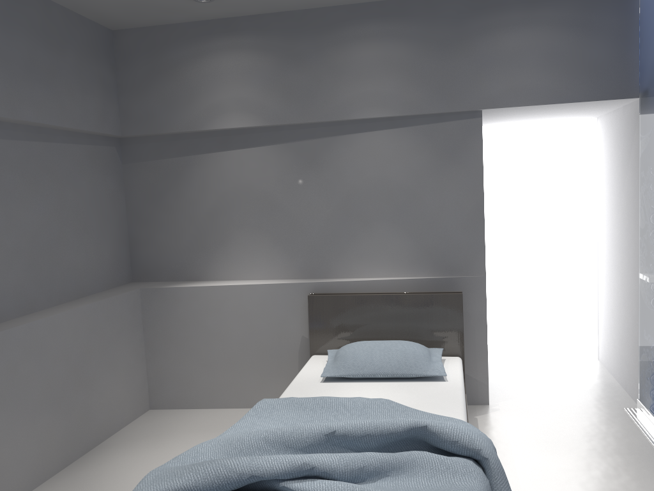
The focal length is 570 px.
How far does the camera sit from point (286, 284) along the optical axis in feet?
13.0

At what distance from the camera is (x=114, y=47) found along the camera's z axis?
4.08m

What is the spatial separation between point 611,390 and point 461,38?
268 centimetres

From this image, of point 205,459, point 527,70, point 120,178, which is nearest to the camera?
point 205,459

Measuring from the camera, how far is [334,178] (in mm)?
3966

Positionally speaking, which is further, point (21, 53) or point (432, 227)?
point (432, 227)

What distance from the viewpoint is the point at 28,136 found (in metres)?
3.33

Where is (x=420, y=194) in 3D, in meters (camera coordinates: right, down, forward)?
(0.64, -0.35, 3.86)

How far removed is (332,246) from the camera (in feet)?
13.2

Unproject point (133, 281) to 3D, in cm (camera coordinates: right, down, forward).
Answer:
(-150, 28, 438)

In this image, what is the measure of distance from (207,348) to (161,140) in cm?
157

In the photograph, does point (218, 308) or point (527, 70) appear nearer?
point (527, 70)

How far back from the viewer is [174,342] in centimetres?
408

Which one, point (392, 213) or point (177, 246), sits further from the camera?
point (177, 246)

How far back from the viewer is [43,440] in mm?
3144

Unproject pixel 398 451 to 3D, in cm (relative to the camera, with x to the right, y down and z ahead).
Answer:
(29, 84, 230)

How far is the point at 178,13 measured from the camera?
3.78 metres

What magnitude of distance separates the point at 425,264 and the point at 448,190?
1.75 feet

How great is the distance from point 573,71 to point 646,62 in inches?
15.9

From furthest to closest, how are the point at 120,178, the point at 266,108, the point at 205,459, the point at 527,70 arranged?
the point at 120,178
the point at 266,108
the point at 527,70
the point at 205,459

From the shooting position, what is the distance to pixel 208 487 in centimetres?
196

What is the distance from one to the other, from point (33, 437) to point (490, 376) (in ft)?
10.5

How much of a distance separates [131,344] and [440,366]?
2124 mm
